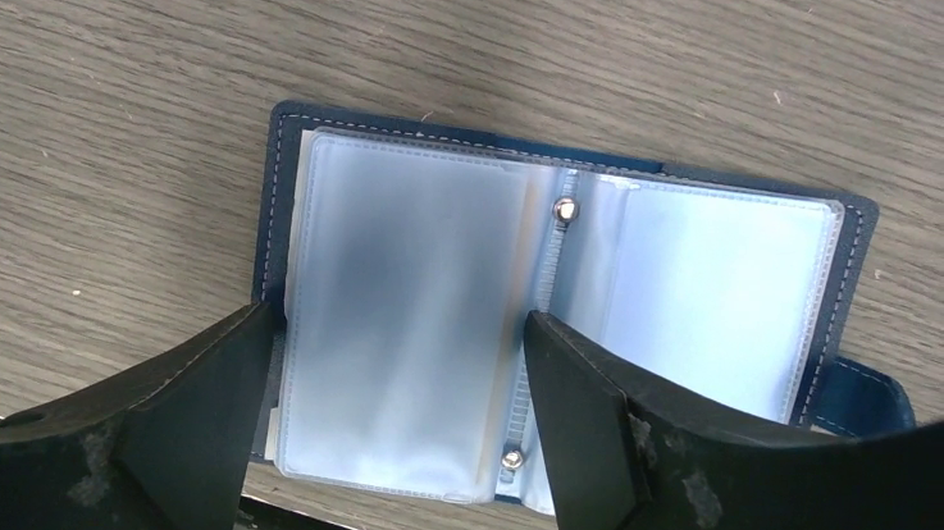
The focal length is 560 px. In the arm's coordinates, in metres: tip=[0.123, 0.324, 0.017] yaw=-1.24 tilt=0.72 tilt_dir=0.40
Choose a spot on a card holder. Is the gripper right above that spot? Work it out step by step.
Card holder: at (422, 273)
Where the gripper would land: (392, 324)
Gap right in the image ≈ 0.008 m
Gap up in the image ≈ 0.015 m
Image right, in the arm's axes = (cos(yaw), sin(yaw)) = (cos(-1.24), sin(-1.24)) = (0.325, -0.946)
Image up, in the arm's axes = (-sin(yaw), cos(yaw)) = (0.946, 0.325)
Move = gap right × image right + gap up × image up = 0.008 × (0.325, -0.946) + 0.015 × (0.946, 0.325) = (0.017, -0.003) m
Target = tip + move = (0.123, 0.324) + (0.017, -0.003) = (0.140, 0.321) m
Length of the move = √(0.017² + (-0.003)²) = 0.017 m
Lined up (within 0.02 m)? 0.017 < 0.02, so yes
